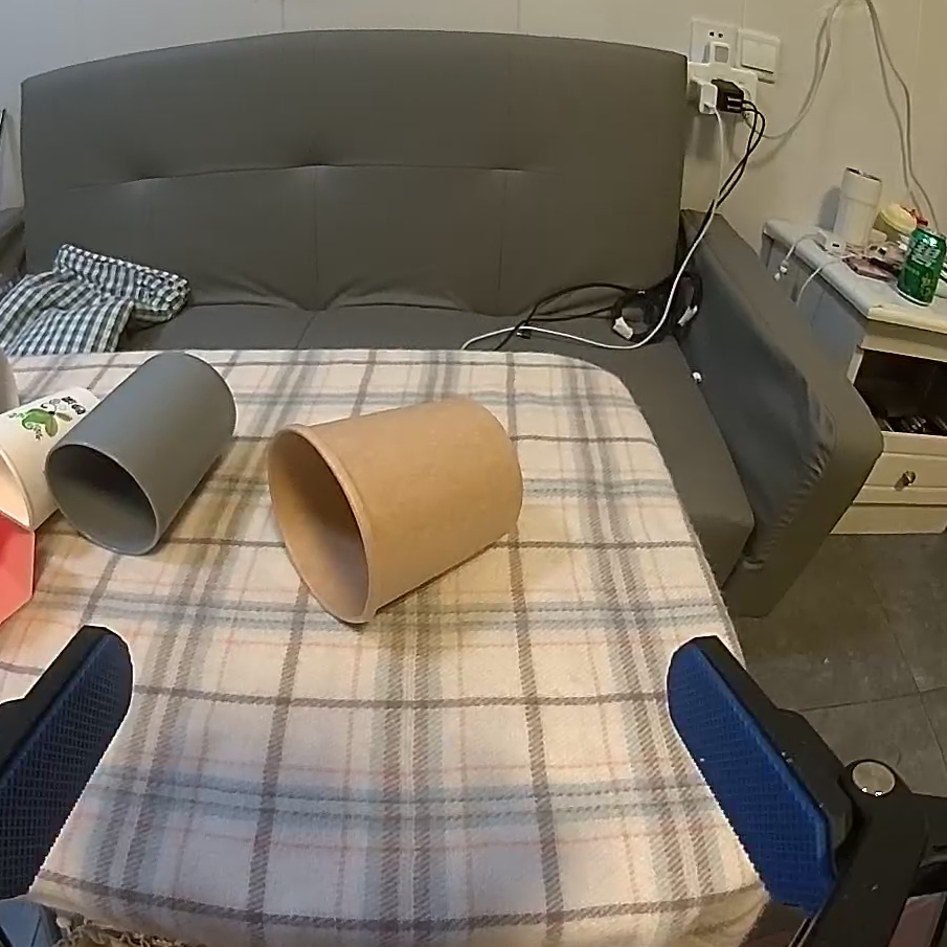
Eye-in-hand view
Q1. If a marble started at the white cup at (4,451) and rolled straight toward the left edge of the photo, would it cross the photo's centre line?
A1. no

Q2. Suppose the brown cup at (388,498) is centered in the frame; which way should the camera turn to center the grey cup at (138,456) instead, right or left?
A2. left

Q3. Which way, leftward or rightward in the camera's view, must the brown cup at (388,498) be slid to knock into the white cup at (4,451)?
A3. leftward

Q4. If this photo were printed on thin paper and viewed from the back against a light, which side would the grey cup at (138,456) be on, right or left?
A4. right

